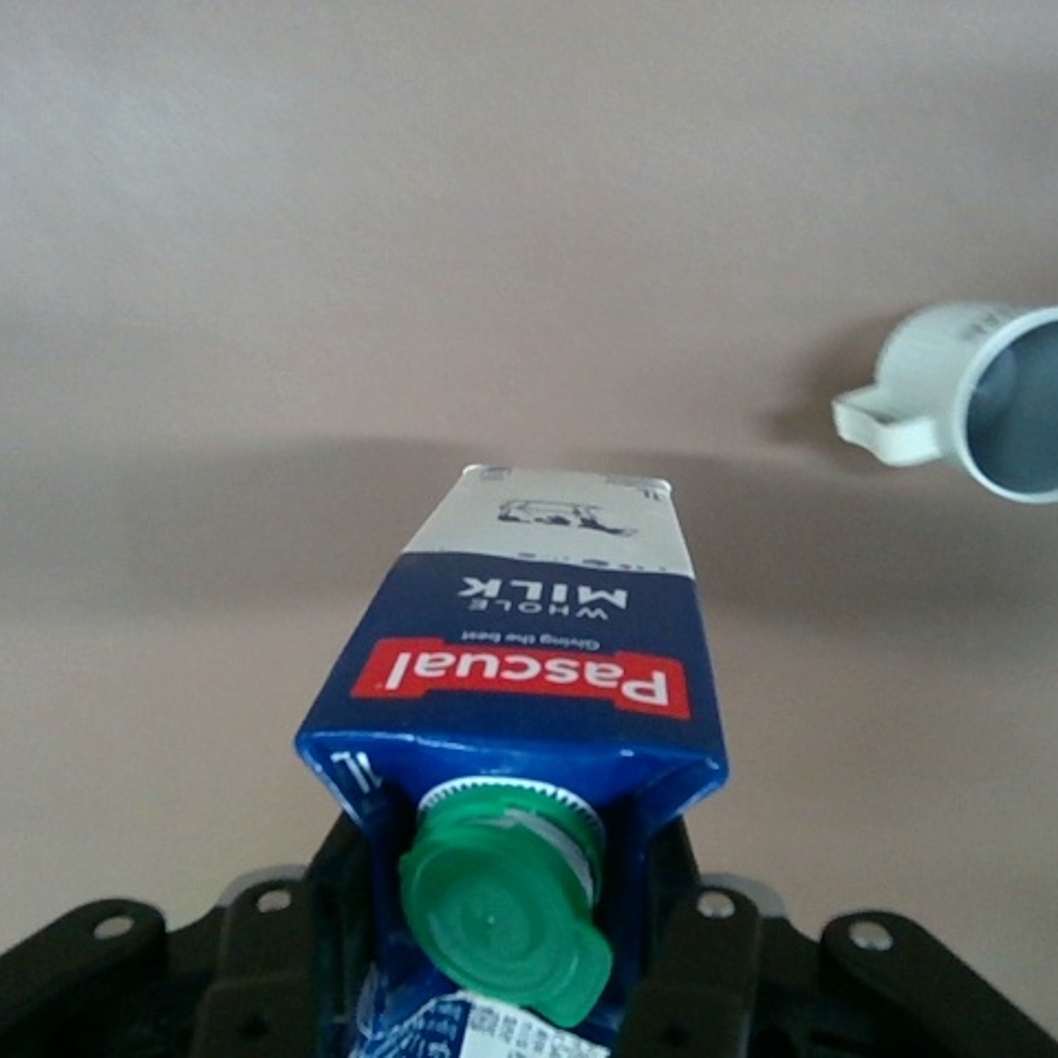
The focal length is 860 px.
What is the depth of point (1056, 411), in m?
0.407
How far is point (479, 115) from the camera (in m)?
0.393
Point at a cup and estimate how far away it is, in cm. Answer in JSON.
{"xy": [1030, 397], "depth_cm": 42.7}
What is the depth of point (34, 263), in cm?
40.2
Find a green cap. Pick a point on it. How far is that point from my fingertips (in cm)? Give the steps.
Where the fingertips would meet: at (515, 861), depth ≈ 16.4 cm
Green cap: at (501, 869), depth ≈ 12.1 cm
Ahead = object depth − fingertip depth = 12.1 − 16.4 = -4.3 cm
Right of the fingertips ≈ 0.1 cm
Down from the fingertips ≈ -1.5 cm
Distance = √(ahead² + right² + down²) = √((-4.3)² + 0.1² + (-1.5)²) = 4.6 cm
